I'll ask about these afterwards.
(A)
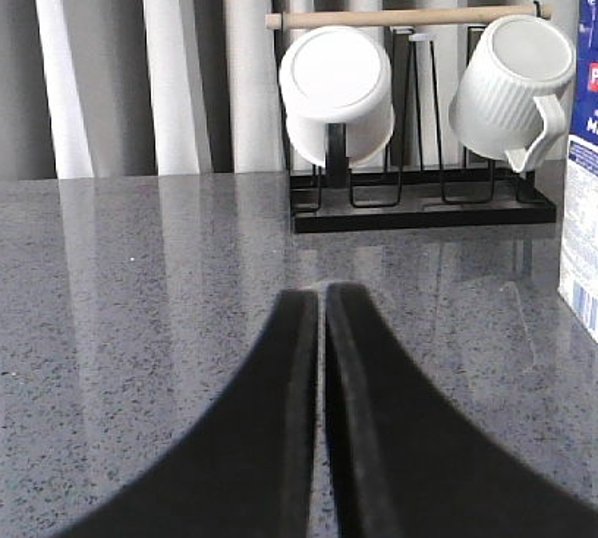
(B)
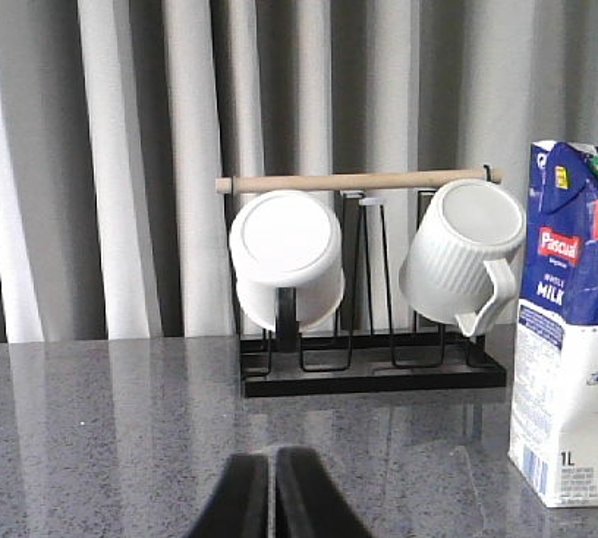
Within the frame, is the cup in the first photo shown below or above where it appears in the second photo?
above
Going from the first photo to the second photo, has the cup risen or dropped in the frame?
dropped
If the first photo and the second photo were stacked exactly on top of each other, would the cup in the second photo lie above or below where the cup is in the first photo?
below
